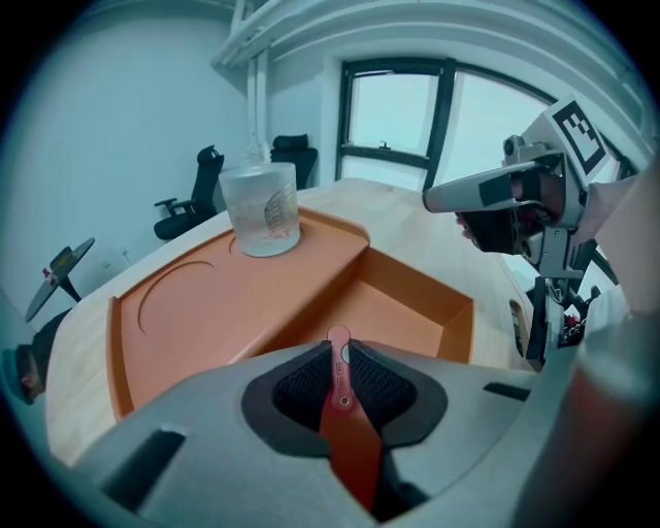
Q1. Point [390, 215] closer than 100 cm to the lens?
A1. yes

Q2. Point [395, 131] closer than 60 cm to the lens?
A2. no

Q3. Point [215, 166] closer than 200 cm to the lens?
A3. yes

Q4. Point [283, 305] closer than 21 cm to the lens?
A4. yes

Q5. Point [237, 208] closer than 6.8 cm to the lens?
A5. no

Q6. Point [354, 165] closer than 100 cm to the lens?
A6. no

